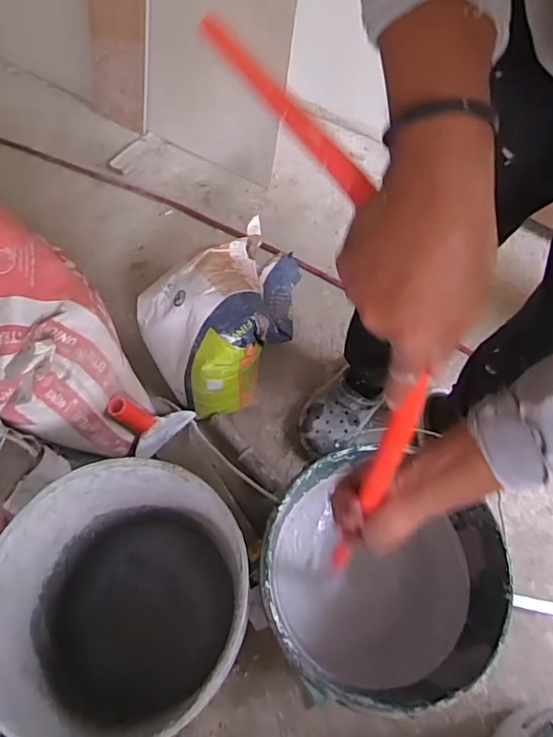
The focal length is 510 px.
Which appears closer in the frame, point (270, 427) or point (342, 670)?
point (342, 670)

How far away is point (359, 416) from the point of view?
0.99 metres

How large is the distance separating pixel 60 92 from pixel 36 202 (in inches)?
19.64

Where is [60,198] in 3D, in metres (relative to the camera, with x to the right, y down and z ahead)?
(-0.559, -0.442, 1.298)

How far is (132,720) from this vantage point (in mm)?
604

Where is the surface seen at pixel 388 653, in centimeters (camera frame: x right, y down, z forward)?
(16.4, 41.7, 77.7)

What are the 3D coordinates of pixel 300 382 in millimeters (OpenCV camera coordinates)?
(53, 28, 1120)

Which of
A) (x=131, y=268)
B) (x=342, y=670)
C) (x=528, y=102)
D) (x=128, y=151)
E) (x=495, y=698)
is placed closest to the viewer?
(x=528, y=102)

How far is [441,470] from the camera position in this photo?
0.46 metres

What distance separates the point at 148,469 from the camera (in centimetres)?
68.4

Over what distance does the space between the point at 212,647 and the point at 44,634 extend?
0.23 metres

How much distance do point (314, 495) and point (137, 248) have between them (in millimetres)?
771

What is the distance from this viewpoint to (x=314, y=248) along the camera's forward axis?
1232 mm

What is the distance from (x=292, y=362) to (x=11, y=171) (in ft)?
3.04

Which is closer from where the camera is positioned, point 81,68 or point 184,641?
point 184,641

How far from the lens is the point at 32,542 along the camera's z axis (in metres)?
0.69

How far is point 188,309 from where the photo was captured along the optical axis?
0.92 meters

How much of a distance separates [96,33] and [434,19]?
4.468ft

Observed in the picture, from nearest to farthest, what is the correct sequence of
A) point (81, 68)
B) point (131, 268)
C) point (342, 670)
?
point (342, 670), point (131, 268), point (81, 68)

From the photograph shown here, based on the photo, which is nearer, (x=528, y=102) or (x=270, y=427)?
(x=528, y=102)

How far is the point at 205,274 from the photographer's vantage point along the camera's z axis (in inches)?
36.24

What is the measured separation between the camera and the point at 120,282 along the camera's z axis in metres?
1.20

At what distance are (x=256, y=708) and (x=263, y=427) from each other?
46.5 centimetres
